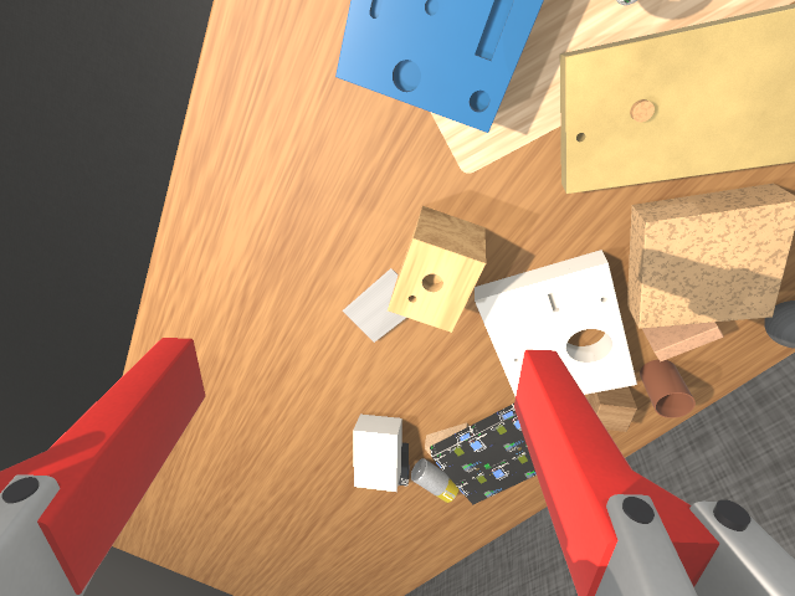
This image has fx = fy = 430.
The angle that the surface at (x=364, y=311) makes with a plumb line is 81°.
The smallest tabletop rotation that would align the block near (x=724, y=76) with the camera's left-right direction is 12°.
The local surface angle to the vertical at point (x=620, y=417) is 90°.
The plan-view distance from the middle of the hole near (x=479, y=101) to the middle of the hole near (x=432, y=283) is 140 mm.
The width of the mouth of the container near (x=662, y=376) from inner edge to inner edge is 33 mm.
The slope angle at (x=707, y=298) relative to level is 0°.
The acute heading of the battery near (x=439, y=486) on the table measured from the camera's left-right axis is 39°.
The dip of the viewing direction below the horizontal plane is 55°.
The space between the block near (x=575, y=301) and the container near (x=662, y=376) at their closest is 10 mm.
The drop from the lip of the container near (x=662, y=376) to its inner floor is 43 mm.
